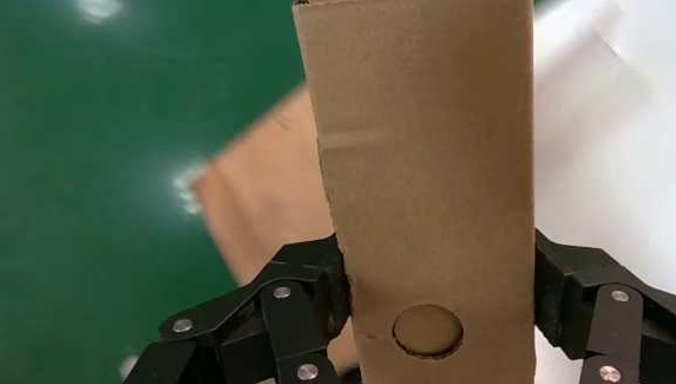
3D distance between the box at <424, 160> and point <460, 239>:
2 cm
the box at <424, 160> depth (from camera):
13 cm
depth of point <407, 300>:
14 cm
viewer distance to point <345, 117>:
13 cm
